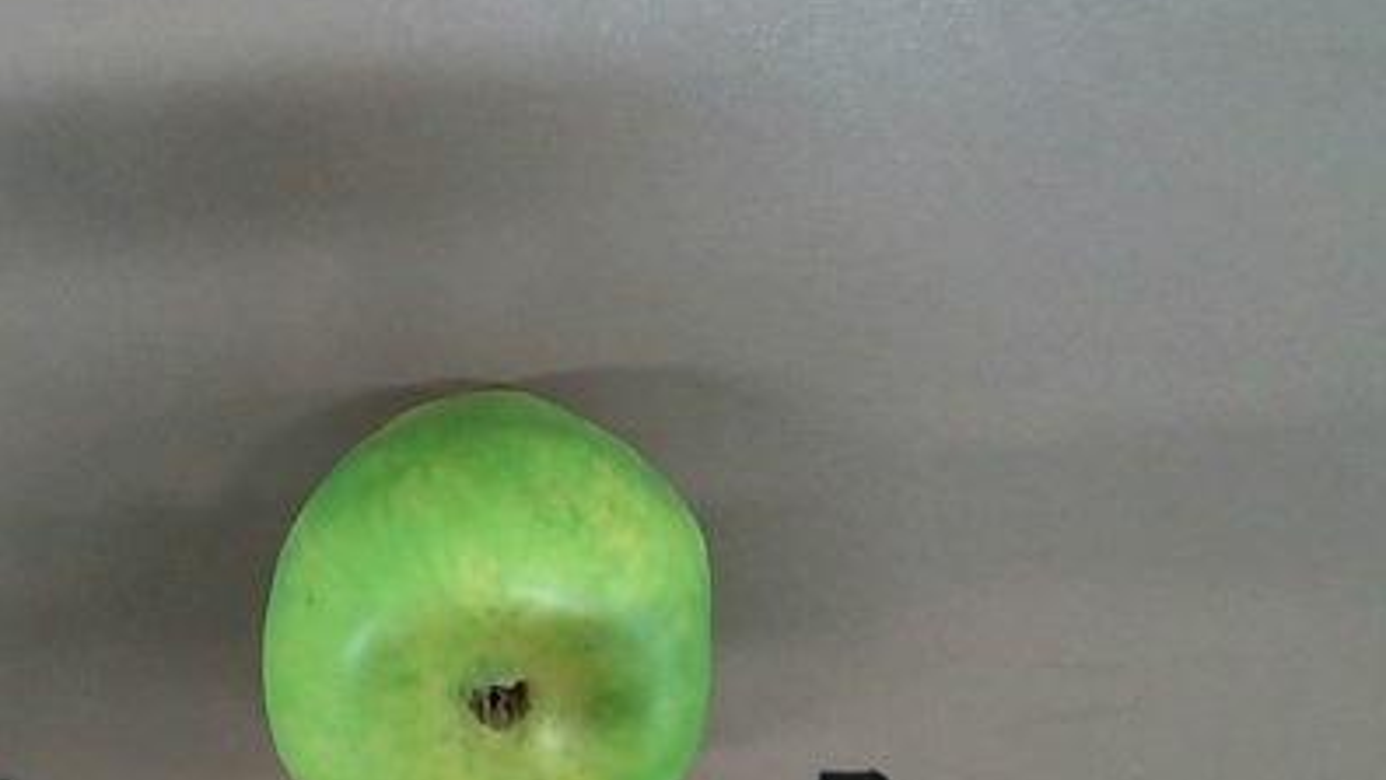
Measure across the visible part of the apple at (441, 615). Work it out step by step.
Physical span ≈ 7.5 cm
Opposite edges: (289, 539), (699, 744)
Span in pixels = √((699 − 289)² + (744 − 539)²) = 458 px
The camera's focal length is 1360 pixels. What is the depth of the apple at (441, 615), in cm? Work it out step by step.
Depth = focal length × physical span / span in pixels = 1360 × 7.5 / 458 = 22.3 cm
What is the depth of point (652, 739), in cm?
21.3
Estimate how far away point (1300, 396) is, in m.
0.255
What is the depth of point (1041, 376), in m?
0.257
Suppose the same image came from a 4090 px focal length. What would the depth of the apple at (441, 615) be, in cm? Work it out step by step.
Depth = focal length × physical span / span in pixels = 4090 × 7.5 / 458 = 67.0 cm
